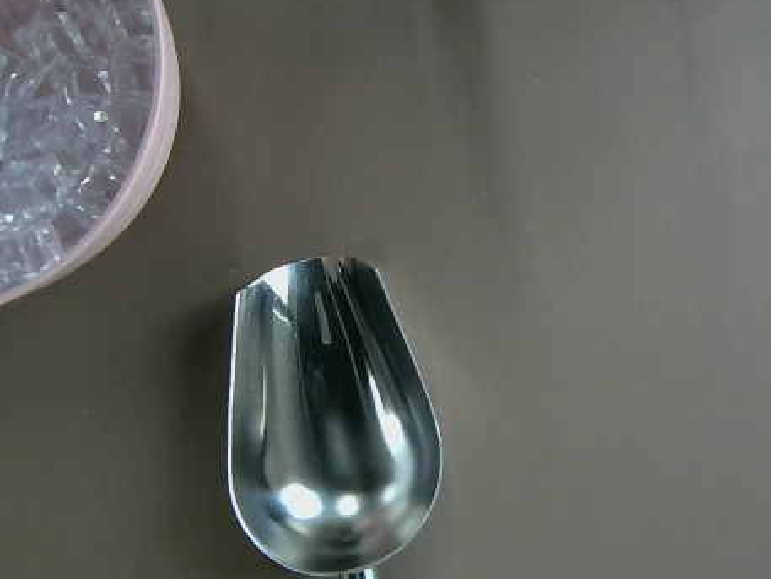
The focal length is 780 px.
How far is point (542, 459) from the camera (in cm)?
39.8
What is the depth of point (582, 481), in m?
0.40
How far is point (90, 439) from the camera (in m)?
0.39
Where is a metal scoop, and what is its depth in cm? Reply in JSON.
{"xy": [334, 439], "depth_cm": 37.0}
